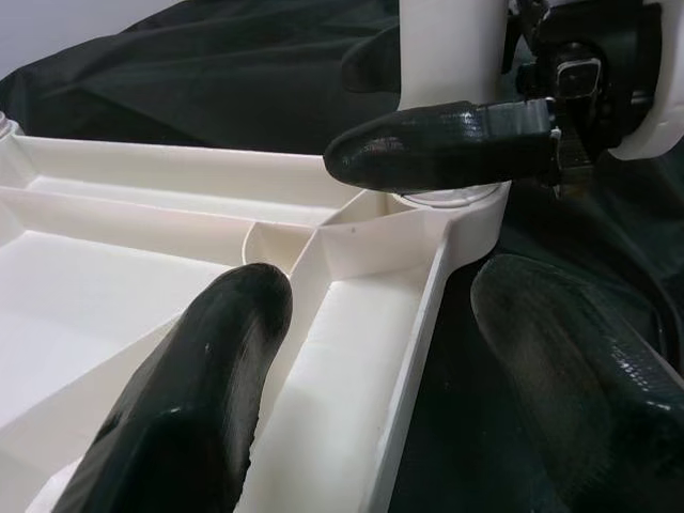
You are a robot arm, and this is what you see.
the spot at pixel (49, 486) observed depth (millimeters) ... 150
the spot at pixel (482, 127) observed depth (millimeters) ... 131
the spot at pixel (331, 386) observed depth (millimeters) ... 167
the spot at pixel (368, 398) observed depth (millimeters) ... 160
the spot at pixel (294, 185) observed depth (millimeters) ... 231
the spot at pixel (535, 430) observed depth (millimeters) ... 77
